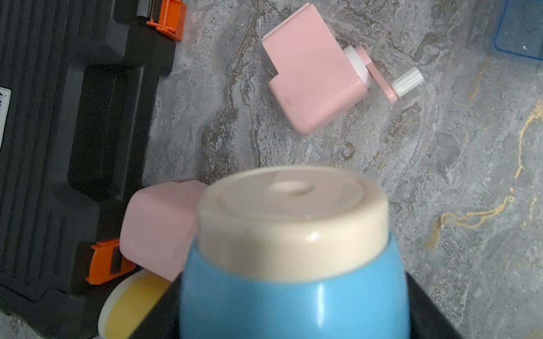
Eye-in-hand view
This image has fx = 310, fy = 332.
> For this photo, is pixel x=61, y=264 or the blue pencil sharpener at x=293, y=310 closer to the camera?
blue pencil sharpener at x=293, y=310
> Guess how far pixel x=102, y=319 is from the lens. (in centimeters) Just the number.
27.5
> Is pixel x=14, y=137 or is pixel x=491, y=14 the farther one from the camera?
pixel x=14, y=137
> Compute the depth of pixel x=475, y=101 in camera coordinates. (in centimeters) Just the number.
22.8
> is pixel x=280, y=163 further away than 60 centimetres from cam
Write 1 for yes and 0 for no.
0
